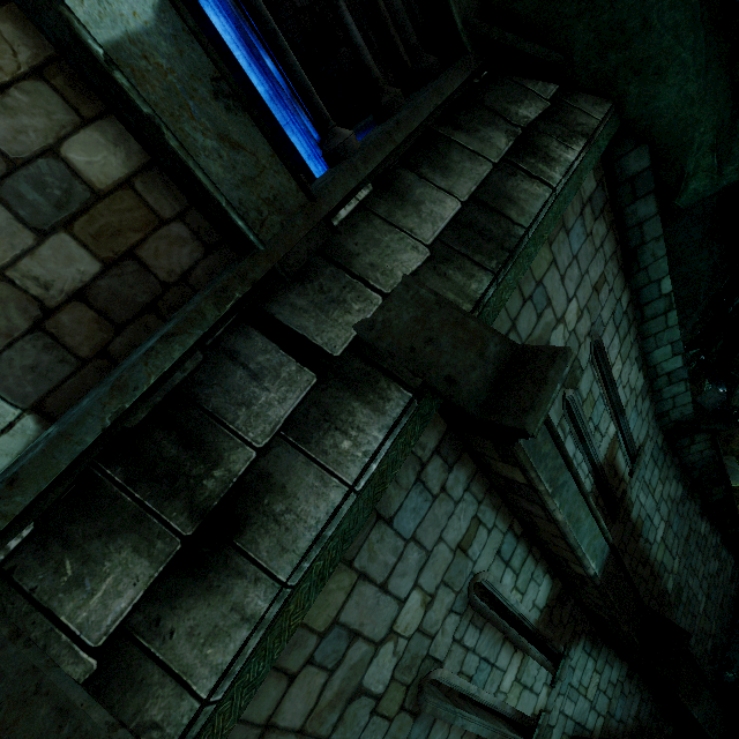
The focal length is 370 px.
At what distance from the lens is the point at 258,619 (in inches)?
79.2

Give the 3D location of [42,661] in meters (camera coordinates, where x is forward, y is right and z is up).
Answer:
(1.84, -1.63, -1.45)

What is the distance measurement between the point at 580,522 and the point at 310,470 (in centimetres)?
310

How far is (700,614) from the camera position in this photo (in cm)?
891

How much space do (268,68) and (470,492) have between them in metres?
6.42

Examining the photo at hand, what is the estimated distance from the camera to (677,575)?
26.3 ft

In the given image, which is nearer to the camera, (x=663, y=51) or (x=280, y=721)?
(x=280, y=721)

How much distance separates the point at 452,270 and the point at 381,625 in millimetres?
2885

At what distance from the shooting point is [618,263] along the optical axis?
5.18 metres

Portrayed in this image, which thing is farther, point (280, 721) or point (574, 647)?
point (574, 647)

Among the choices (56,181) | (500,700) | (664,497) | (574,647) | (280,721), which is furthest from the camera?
(664,497)

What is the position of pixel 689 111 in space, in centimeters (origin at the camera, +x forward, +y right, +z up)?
(400, 347, 279)

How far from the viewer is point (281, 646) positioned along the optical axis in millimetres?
2131

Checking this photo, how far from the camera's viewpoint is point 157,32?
2141 mm

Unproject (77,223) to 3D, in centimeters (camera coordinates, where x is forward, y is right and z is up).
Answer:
(233, -184, 92)

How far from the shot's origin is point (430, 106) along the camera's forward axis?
11.4 feet

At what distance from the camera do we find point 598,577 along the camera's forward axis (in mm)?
4227

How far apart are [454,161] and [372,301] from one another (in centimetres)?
176

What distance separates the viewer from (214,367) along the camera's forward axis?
2.47m

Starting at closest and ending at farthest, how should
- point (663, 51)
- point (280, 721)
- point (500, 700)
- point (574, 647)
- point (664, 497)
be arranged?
1. point (280, 721)
2. point (663, 51)
3. point (500, 700)
4. point (574, 647)
5. point (664, 497)

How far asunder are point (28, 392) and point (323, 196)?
236 centimetres

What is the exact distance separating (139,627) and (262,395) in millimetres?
1381
